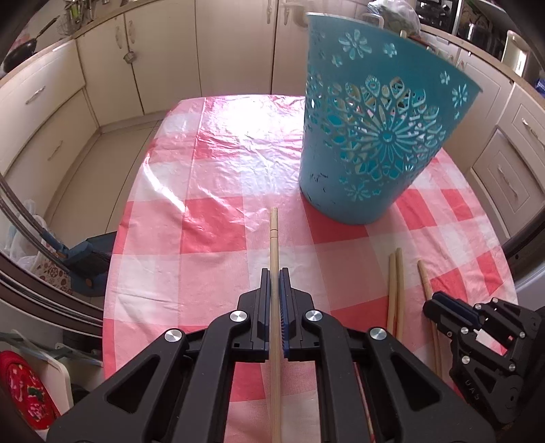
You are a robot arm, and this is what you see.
> Which is farther away in this picture, the point at (x=154, y=90) or the point at (x=400, y=273)?
The point at (x=154, y=90)
> Depth reading at the point at (x=99, y=227)? [meters]
~0.622m
> Measure the point at (x=447, y=165) to the point at (x=99, y=227), straight line. [meters]
~1.061m
> Depth estimate for the point at (x=305, y=288), please. [meters]
~0.149m
